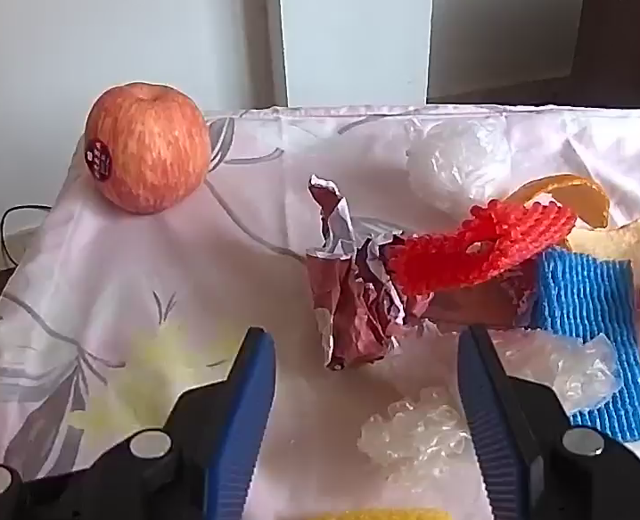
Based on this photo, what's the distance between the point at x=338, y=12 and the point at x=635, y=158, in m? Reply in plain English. Measured in 3D, the distance from the point at x=338, y=12 to the point at x=635, y=158 is 0.607 m.
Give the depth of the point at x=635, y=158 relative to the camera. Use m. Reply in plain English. In this image, the depth of the point at x=635, y=158 is roughly 0.356 m.
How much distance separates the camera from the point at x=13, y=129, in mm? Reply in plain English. The point at x=13, y=129 lies at roughly 866 mm from the camera.
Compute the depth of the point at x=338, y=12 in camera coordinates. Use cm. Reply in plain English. The distance from the camera to the point at x=338, y=12 is 82.3 cm.
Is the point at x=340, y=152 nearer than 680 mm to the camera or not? yep
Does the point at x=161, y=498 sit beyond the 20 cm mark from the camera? nope
